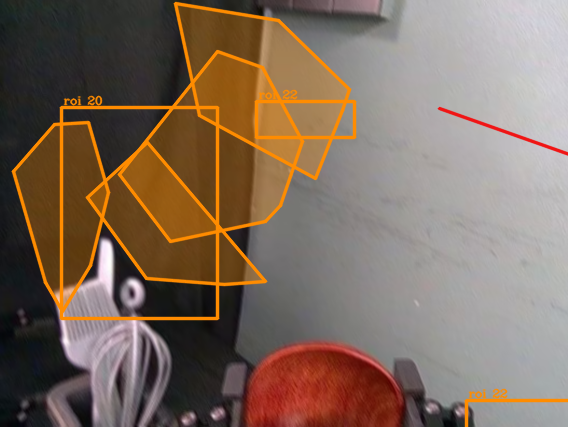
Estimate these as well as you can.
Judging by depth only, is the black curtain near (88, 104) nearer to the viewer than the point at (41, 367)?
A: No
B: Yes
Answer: A
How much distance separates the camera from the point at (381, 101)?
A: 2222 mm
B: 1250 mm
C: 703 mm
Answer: C
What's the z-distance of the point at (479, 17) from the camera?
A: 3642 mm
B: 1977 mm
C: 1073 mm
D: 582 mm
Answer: D
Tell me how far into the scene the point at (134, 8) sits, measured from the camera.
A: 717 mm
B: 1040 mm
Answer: A
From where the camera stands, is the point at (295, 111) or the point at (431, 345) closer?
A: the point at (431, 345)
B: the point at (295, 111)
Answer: A
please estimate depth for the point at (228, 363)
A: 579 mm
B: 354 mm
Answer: A
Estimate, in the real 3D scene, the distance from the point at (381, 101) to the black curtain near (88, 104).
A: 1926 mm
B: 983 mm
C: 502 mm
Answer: C
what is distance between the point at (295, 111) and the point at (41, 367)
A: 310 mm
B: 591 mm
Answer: B
